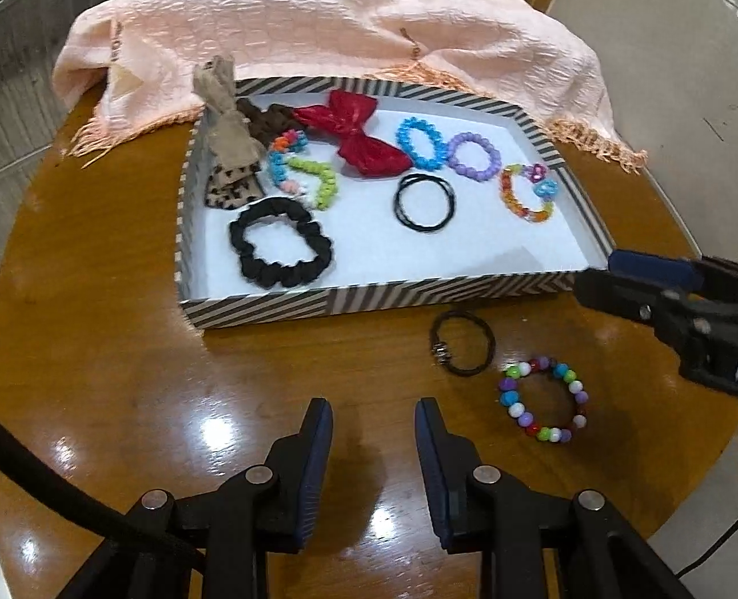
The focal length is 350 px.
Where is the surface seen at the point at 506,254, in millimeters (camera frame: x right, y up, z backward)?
(108, 37, -261)

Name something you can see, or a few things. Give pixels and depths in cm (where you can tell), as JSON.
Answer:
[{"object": "brown scrunchie", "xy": [268, 121], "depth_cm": 25.1}, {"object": "small metal charm", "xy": [441, 351], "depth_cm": 20.9}, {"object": "white floor", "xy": [718, 116]}, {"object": "rumpled peach fringed cloth", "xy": [328, 21], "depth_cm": 29.7}]

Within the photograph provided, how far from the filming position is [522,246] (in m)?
0.27

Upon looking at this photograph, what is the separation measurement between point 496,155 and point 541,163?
0.184ft

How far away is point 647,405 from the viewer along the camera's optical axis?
0.742 feet

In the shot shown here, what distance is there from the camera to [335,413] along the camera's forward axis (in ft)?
0.60

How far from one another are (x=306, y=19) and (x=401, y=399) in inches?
15.24

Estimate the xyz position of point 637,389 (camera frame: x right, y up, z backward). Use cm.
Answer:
(23.2, -7.4, -23.1)

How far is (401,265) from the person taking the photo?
0.24 metres

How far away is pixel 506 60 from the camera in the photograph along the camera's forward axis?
1.134 feet

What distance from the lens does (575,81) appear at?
35.1 centimetres

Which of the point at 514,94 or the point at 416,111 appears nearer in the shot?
the point at 416,111

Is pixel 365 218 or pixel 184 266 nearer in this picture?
pixel 184 266

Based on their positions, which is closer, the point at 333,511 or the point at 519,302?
the point at 333,511

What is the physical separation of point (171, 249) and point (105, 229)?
0.07 m

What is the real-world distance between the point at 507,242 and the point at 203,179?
0.782 ft

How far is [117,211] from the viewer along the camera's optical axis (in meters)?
0.22

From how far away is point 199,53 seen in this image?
0.948ft
